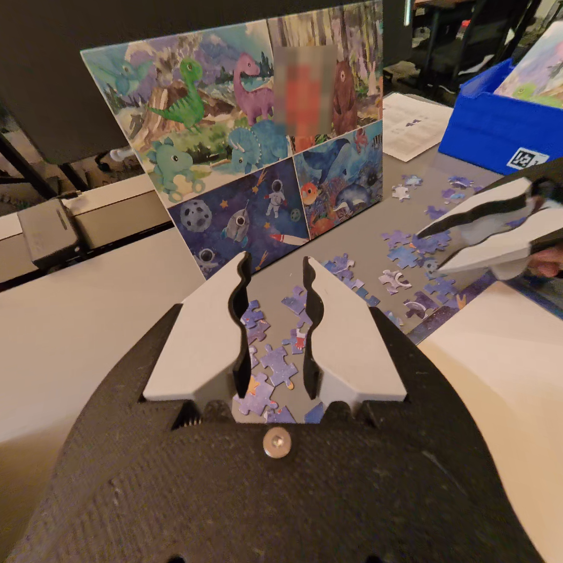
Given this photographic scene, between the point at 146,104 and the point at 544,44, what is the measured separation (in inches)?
27.62

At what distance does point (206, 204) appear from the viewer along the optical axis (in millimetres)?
238

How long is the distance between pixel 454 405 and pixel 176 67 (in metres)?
0.271

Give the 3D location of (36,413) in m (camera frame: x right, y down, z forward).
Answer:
(-0.227, 0.122, 0.219)

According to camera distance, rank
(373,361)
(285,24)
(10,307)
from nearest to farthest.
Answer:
(373,361) → (285,24) → (10,307)

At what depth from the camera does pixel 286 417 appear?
21.1 centimetres

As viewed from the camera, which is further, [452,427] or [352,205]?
[352,205]

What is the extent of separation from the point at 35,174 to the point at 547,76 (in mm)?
2223

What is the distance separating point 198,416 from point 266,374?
0.177 meters

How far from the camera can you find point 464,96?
38.3 centimetres

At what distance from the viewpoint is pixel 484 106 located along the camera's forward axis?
14.72 inches

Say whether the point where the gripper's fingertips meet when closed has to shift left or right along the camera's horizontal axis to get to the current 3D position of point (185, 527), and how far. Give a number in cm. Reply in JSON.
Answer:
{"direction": "left", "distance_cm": 1.6}

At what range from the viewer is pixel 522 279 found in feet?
0.940

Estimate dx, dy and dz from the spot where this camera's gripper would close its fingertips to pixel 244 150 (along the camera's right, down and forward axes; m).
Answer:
(-0.038, -0.118, 0.086)

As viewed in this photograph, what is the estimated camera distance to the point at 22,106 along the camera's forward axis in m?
0.171

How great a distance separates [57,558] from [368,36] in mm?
407

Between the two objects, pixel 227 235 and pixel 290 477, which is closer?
pixel 290 477

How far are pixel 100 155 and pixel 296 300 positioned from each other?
2200 mm

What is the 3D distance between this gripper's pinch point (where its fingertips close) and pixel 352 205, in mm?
242

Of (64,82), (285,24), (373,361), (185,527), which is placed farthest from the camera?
(285,24)

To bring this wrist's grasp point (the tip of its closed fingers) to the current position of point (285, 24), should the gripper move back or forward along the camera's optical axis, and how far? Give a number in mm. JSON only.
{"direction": "forward", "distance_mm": 63}

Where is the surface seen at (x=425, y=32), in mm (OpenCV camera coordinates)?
(1332, -2298, 2179)

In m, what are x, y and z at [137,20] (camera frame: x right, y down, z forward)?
(-0.114, -0.206, 0.187)

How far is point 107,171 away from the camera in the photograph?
175.7 centimetres

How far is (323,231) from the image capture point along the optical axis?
33.7 cm

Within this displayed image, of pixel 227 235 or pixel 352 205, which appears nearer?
pixel 227 235

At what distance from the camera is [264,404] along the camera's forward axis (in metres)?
0.217
